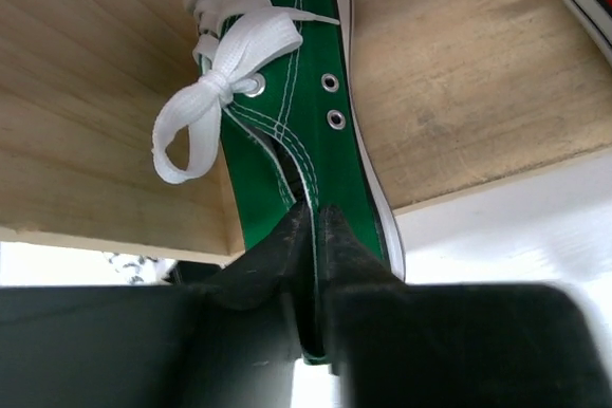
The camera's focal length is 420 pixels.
### is the green shoe seen at x=298, y=95 over 0.04 m off the gripper axis? Write 1 for yes and 0 for no.
0

### Tell me: which way should the gripper move sideways to avoid the shelf board seen at x=467, y=85, left or right?
left

